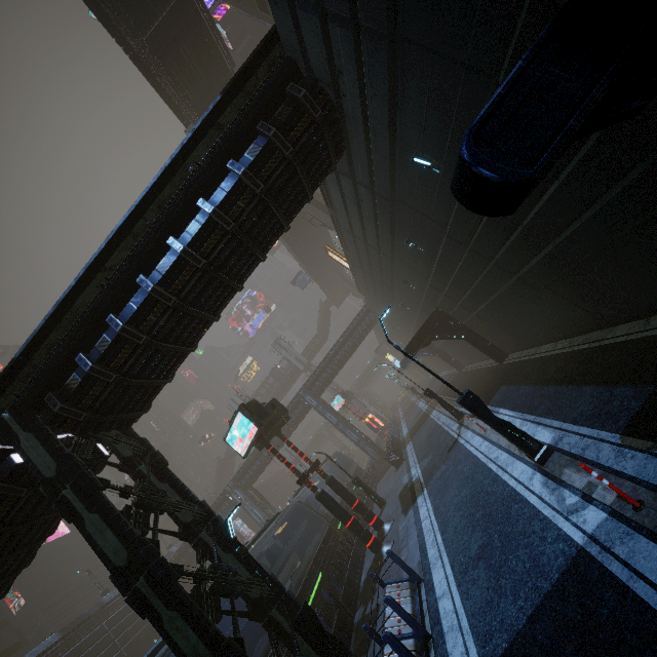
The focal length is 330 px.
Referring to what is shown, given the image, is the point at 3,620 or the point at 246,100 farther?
the point at 3,620

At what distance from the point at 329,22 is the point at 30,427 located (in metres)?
12.5

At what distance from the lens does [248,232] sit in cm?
991

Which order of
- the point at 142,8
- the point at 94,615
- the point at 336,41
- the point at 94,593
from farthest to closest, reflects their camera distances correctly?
1. the point at 94,593
2. the point at 94,615
3. the point at 142,8
4. the point at 336,41

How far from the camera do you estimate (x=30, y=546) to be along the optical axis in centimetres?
1047

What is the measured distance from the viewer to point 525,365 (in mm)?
15133

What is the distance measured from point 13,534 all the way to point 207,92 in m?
26.3

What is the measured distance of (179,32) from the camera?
19484 millimetres

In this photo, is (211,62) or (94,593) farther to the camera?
(94,593)

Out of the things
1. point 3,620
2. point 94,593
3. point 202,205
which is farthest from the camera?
point 94,593

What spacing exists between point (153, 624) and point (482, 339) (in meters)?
18.7

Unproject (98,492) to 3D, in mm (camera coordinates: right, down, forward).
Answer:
(-5848, 4155, 8336)

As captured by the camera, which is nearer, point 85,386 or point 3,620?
point 85,386

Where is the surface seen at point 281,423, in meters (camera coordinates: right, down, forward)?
(-2.81, 5.72, 19.78)

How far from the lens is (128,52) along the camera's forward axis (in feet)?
61.7

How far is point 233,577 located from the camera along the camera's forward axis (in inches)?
346

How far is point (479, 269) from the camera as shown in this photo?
41.1 ft

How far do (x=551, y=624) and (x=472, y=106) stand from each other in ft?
31.3

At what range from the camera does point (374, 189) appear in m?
12.8

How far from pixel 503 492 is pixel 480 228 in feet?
25.4

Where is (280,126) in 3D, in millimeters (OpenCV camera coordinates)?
(-1319, -5575, 9078)

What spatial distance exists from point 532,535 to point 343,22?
461 inches

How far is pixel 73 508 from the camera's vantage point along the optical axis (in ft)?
27.1
